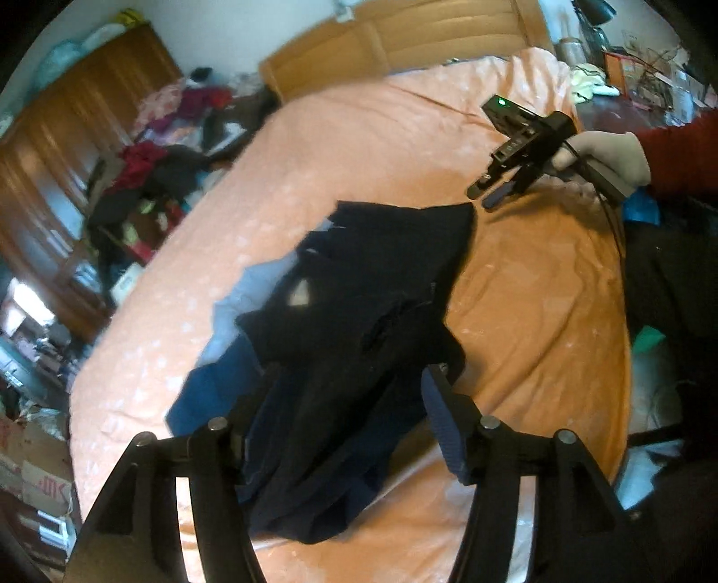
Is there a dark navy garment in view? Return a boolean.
True
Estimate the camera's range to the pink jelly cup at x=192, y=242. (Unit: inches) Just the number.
Not in frame.
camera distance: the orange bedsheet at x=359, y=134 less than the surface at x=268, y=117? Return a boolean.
True
